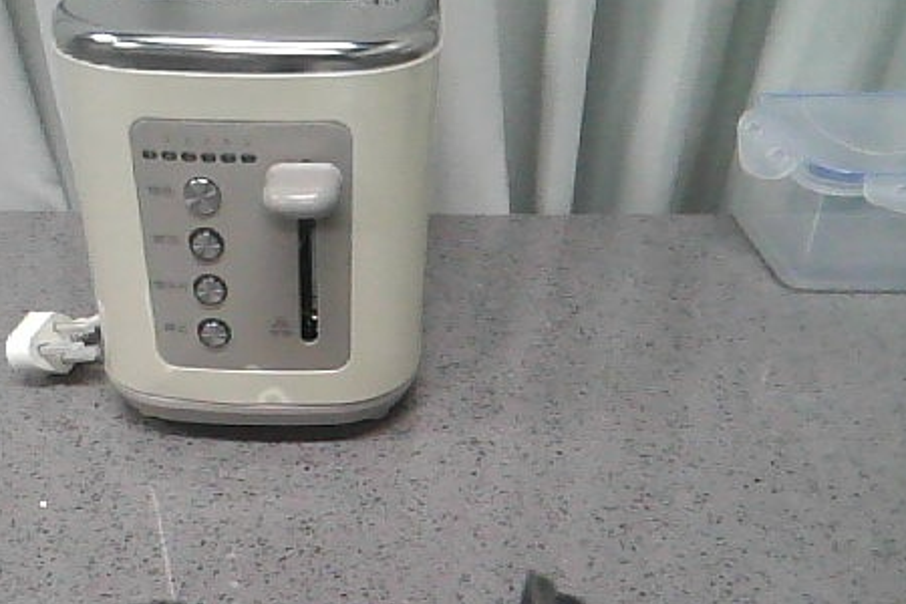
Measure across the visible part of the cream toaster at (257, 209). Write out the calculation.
Physical size ≈ 14.0 cm
Edges: (81, 209), (425, 209)
Apparent size = 425 - 81 = 344 px
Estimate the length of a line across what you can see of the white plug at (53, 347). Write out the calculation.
Physical size ≈ 3.1 cm
Edges: (51, 373), (57, 313)
Apparent size = √((57 - 51)² + (373 - 313)²) = 60 px
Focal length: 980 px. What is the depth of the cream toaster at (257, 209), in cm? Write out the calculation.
Depth = focal length × physical size / apparent size = 980 × 14.0 / 344 = 39.9 cm
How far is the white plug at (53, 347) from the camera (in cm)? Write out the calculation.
Depth = focal length × physical size / apparent size = 980 × 3.1 / 60 = 50.6 cm
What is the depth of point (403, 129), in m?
0.374
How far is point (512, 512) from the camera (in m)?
0.429
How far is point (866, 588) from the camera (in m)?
0.394
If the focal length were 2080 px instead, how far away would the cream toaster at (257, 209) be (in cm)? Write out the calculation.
Depth = focal length × physical size / apparent size = 2080 × 14.0 / 344 = 84.7 cm
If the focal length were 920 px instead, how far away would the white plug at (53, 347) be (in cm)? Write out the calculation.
Depth = focal length × physical size / apparent size = 920 × 3.1 / 60 = 47.5 cm
